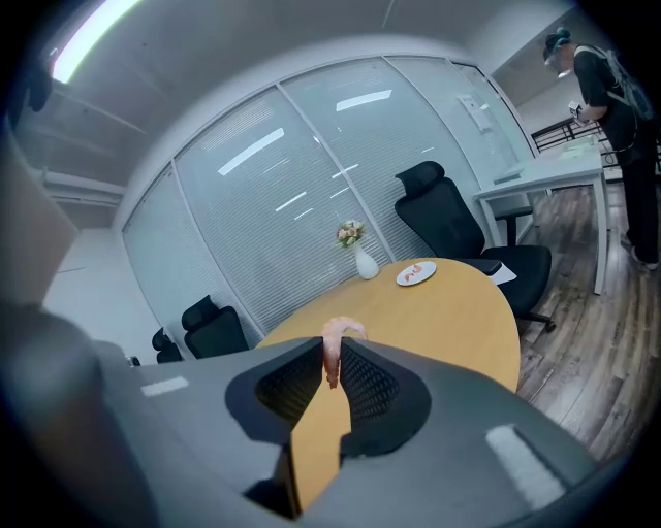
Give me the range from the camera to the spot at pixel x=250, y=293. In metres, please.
1.060m, roughly.
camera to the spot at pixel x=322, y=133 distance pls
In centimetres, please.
It's roughly 92.0cm from the lens.
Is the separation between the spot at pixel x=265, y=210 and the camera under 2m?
yes
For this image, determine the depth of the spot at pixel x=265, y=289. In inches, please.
41.7in.
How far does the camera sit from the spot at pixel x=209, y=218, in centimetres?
The depth is 97.8cm.
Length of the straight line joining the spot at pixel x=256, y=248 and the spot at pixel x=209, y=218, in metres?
They're about 0.473m apart.
